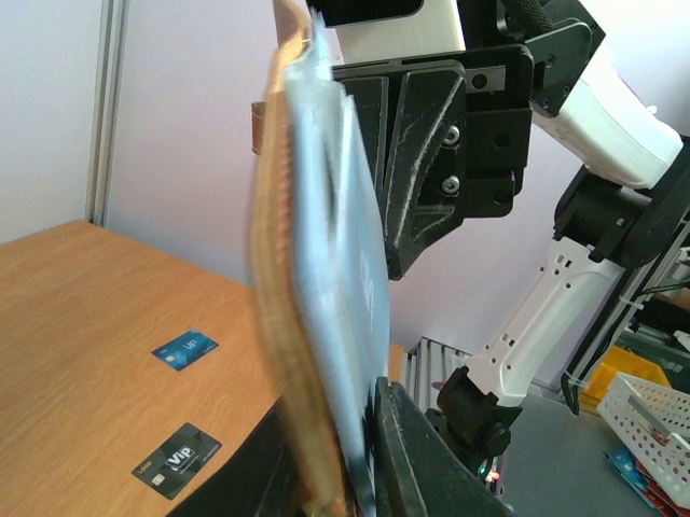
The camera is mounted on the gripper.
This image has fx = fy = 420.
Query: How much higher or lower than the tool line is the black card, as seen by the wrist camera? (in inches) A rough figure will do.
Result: 13in down
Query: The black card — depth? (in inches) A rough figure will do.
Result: 18in
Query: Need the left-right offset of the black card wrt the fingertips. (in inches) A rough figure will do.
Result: 7in left
